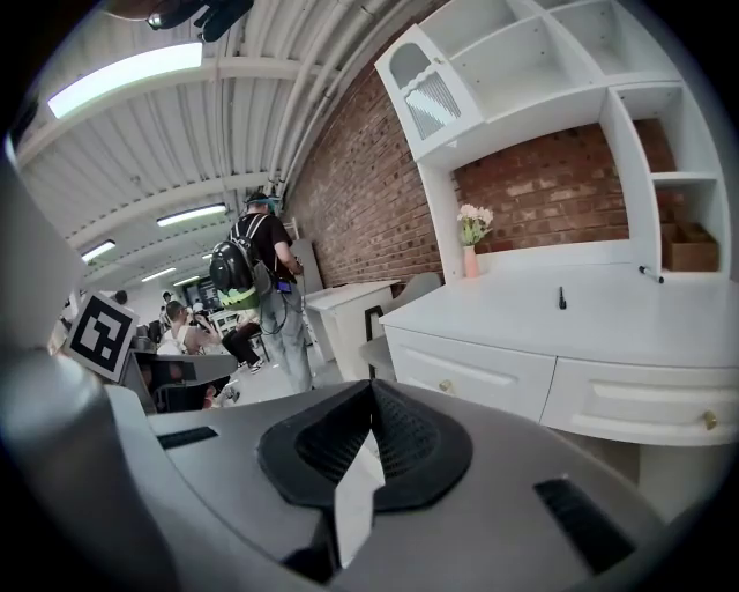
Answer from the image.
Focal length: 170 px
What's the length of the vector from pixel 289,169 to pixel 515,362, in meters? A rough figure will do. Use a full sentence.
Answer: The direct distance between pixel 289,169 and pixel 515,362 works out to 2.93 meters.
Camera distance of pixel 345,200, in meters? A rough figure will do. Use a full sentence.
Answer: The camera sees pixel 345,200 at a depth of 1.55 meters.
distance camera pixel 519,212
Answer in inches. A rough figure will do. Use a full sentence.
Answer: Pixel 519,212 lies at roughly 23 inches from the camera.
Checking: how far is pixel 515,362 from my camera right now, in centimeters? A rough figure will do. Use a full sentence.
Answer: Looking through the camera, pixel 515,362 is about 22 centimeters away.
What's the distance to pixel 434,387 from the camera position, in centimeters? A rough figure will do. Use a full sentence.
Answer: The range from the camera to pixel 434,387 is 38 centimeters.
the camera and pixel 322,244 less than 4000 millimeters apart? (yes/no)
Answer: yes
